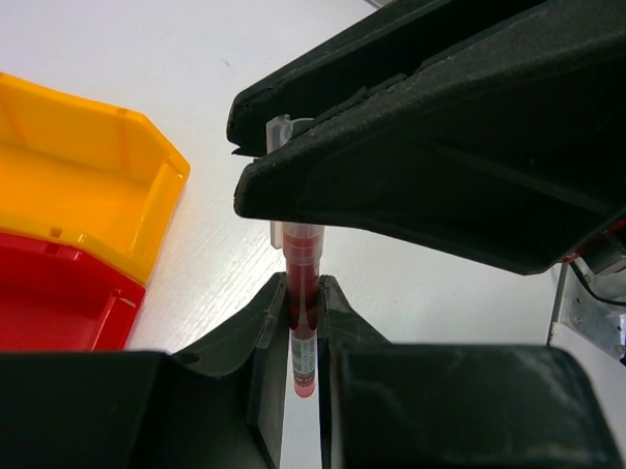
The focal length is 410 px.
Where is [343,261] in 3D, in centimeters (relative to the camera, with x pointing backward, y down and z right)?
(-40.6, 2.7, 3.1)

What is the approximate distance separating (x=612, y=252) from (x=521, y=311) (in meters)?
0.392

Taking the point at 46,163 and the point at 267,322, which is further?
the point at 46,163

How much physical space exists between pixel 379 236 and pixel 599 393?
0.971 ft

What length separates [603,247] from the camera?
0.102 meters

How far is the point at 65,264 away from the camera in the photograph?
0.262 meters

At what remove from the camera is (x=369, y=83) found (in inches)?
3.60

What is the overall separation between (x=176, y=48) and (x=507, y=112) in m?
0.471

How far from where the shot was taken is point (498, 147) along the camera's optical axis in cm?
8.0

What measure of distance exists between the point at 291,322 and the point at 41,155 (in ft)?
1.097

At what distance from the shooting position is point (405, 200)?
0.294 ft

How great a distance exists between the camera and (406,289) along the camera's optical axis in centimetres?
41.4

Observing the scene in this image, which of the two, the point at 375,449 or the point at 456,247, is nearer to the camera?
the point at 375,449

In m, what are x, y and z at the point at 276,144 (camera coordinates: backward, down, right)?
(-0.092, -0.020, -0.008)

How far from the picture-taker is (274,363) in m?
0.093

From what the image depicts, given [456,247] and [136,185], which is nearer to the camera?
[456,247]

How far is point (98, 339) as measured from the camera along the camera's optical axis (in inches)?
10.69
